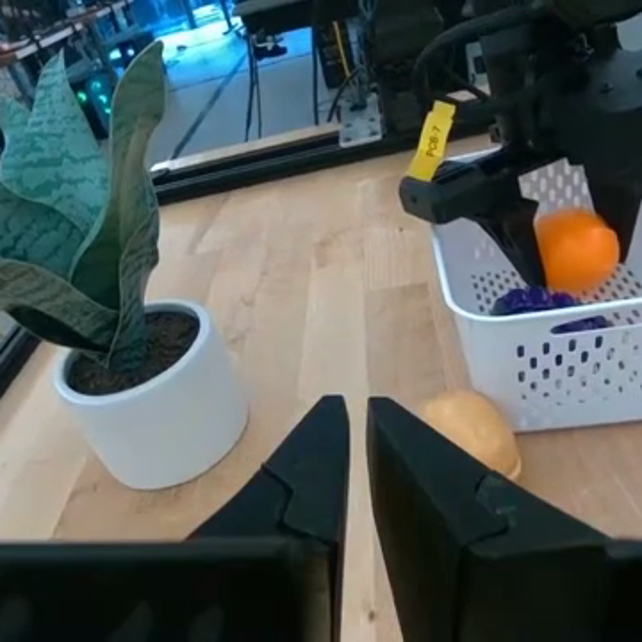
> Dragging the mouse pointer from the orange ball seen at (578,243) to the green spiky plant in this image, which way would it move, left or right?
left
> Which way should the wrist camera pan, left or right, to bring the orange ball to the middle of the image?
right
